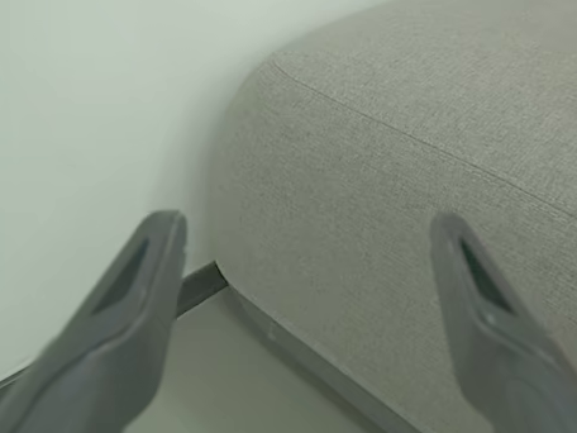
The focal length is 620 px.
[request] The point at (235, 143): how much farther than the point at (520, 358), in cm? A rough figure will do.
[reply] 42 centimeters.
[request] Which one is more in the foreground, the point at (395, 408) or the point at (358, 426)?
[reply] The point at (395, 408).
[request] What depth would a depth sensor at the camera report for the point at (549, 129), in cm? A rough figure will do.
[reply] 40 centimeters.
[request] Tell me the distance between the point at (399, 361) and the point at (235, 143). In cm, please. A rough figure will do.
[reply] 22 centimeters.
